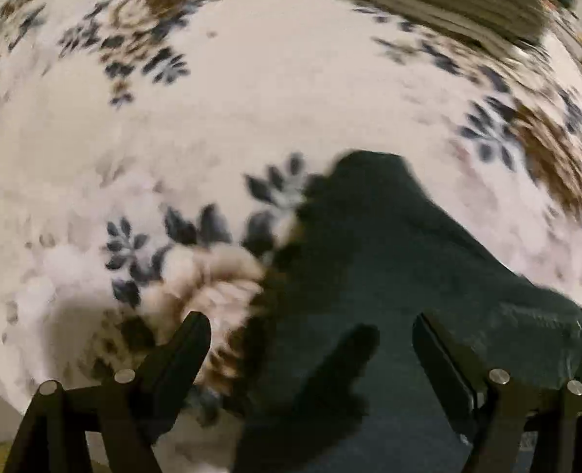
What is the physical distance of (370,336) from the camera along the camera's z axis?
0.140 m

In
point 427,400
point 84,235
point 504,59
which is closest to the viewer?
point 427,400

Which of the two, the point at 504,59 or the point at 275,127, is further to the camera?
the point at 504,59

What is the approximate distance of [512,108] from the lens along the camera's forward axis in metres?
0.247

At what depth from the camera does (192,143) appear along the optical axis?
0.206 meters

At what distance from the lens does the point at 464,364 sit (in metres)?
0.077

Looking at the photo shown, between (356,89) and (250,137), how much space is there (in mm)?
101

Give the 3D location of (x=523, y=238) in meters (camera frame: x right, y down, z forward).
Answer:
(0.215, 0.003, 0.213)

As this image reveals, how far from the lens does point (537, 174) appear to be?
0.230 meters

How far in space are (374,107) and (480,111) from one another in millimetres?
126

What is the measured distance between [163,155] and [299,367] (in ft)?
0.568

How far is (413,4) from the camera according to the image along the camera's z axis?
27.9 centimetres

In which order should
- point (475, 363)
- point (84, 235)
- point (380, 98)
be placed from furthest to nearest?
point (380, 98) > point (84, 235) > point (475, 363)

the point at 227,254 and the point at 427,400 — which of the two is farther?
the point at 227,254

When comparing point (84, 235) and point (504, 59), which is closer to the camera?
point (84, 235)

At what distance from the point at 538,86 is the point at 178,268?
507 mm

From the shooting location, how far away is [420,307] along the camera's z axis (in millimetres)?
147

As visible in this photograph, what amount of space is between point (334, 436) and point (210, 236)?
0.141 m

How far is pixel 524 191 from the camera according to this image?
22.5 centimetres

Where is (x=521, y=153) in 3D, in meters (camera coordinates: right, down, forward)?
(0.242, -0.088, 0.233)

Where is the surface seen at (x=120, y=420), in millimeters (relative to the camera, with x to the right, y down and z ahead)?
(-42, 44, 53)

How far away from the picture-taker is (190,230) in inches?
7.57

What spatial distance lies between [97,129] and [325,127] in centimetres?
19.1
